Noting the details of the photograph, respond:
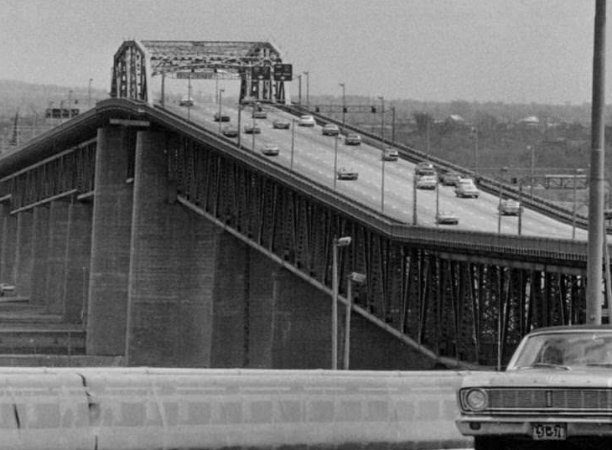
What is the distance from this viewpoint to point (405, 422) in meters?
27.8

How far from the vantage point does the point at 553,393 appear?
2116 centimetres

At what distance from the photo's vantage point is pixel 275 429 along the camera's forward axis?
25.3 m

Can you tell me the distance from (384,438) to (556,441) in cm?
636

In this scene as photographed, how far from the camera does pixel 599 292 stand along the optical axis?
3237 centimetres

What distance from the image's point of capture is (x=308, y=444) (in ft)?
84.6

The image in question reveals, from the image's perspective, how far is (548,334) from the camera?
74.0ft

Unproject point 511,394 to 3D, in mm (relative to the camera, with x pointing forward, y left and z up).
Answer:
(21270, -1892, -1557)

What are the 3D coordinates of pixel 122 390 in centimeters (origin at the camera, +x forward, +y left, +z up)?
(2316, 182, -165)

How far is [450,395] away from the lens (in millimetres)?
28994

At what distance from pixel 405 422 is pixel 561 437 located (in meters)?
6.86

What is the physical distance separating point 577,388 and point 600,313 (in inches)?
468

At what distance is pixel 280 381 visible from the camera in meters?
25.5

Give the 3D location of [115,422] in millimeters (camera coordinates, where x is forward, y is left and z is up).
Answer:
(23052, 1884, -1955)

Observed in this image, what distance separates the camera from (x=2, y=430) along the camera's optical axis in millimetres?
21866

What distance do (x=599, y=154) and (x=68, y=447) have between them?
12.9m
